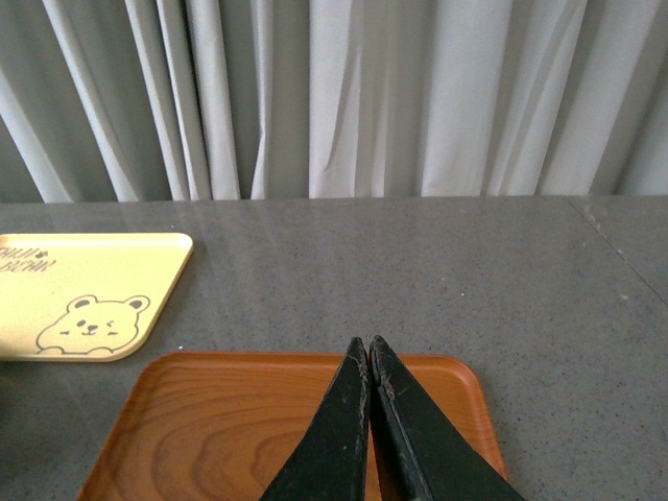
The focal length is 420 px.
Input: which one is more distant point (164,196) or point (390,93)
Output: Looking at point (164,196) and point (390,93), the one further back is point (164,196).
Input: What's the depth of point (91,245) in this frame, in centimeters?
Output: Point (91,245) is at a depth of 58.9 cm.
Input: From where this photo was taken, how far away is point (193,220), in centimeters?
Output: The range from the camera to point (193,220) is 64.4 cm.
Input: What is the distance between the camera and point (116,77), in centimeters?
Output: In this image, the depth of point (116,77) is roughly 61.1 cm.
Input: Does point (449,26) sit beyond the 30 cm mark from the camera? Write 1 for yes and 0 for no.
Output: 1
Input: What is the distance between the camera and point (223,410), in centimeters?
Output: The camera is separated from point (223,410) by 36.0 cm.
